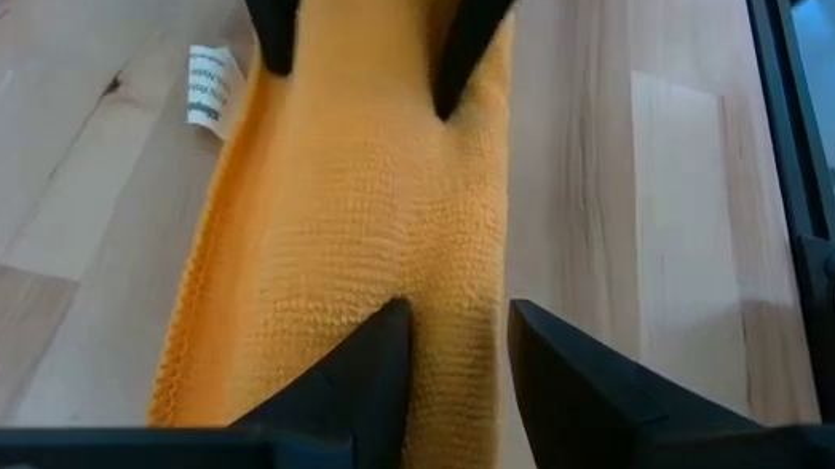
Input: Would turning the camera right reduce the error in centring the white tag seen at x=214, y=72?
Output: No
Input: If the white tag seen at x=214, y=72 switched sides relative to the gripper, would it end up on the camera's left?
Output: No
